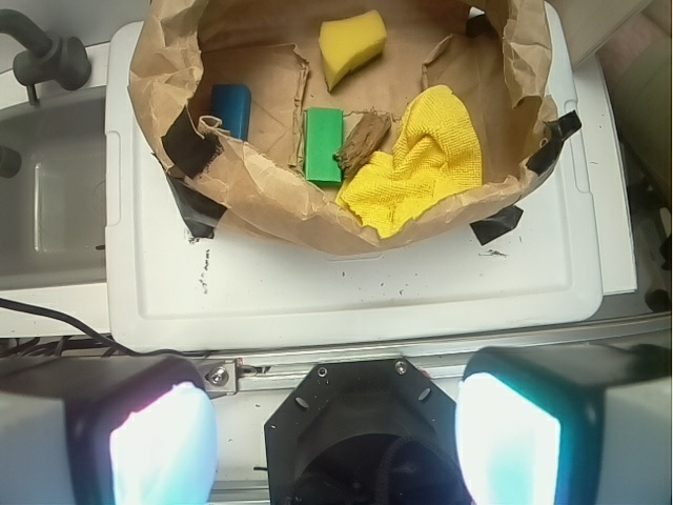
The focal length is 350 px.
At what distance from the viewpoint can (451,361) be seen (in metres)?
0.278

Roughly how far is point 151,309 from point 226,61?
220mm

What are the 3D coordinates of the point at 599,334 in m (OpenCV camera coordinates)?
(0.239, 0.065, 0.278)

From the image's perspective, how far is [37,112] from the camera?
1.039 feet

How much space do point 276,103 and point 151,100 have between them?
130 mm

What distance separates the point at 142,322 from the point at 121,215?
9.3 cm

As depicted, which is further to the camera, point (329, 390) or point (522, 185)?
point (329, 390)

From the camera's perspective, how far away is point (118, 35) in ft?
0.993

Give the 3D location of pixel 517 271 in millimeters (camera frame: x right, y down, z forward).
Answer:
(163, 12, 280)

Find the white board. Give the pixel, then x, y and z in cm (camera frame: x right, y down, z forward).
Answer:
(347, 296), at (2.3, 3.1, 28.2)

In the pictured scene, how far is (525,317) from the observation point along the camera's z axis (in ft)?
0.907

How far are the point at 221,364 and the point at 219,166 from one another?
0.540ft

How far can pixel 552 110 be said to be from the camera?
0.177 meters

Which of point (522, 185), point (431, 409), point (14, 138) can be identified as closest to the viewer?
point (522, 185)

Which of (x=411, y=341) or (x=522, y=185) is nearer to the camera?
(x=522, y=185)

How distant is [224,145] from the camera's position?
166 millimetres

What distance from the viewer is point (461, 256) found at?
282mm

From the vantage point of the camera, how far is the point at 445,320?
27.8 centimetres
